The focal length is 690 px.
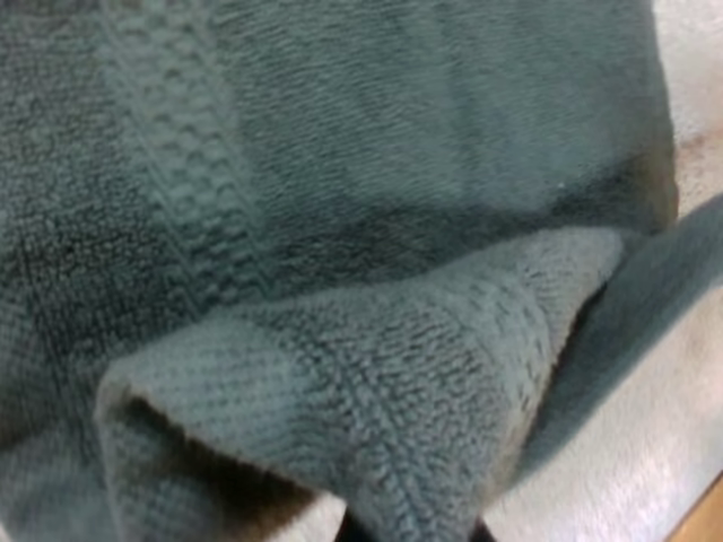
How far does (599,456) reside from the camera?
0.343 metres

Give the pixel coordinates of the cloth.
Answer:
(339, 171)

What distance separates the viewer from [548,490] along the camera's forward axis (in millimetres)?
313

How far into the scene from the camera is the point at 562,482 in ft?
1.050

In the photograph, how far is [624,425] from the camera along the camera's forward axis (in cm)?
35.7
